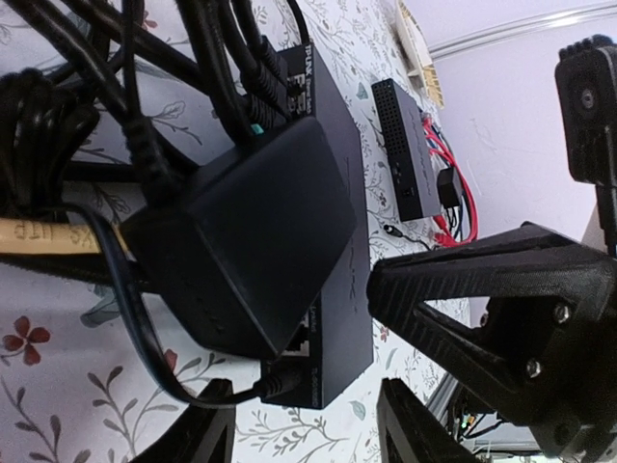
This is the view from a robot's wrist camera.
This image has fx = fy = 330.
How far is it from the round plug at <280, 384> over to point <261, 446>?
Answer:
about 3.0 in
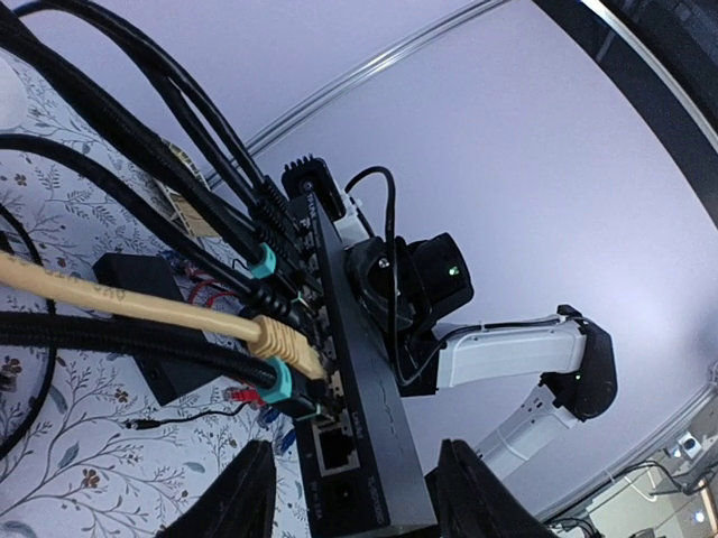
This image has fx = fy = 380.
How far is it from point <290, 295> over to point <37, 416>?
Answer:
about 8.8 in
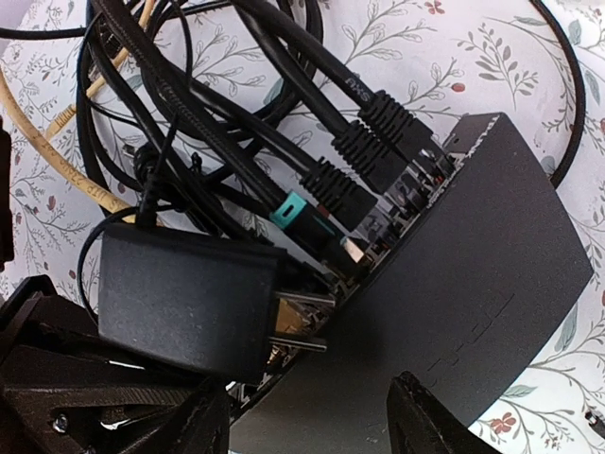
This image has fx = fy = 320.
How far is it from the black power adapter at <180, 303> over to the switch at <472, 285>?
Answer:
about 3.4 in
